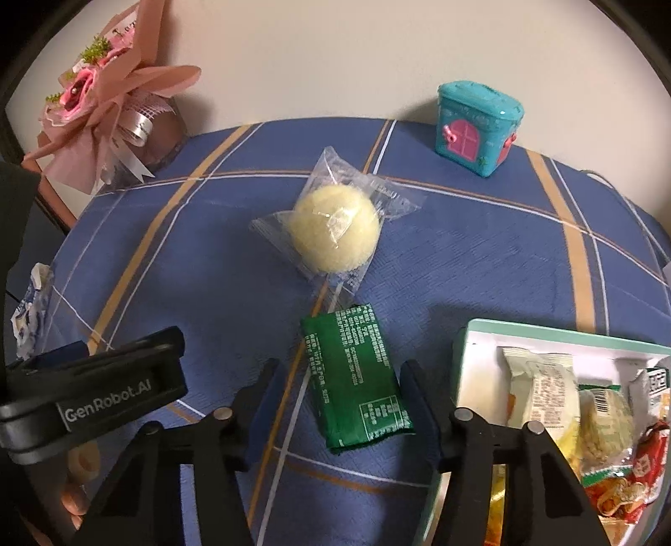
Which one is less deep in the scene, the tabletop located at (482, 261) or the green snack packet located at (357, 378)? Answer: the green snack packet
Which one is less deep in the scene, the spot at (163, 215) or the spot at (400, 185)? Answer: the spot at (400, 185)
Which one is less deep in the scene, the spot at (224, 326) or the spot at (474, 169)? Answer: the spot at (224, 326)
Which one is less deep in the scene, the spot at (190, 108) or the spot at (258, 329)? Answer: the spot at (258, 329)
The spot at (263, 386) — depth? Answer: ~9.0 centimetres
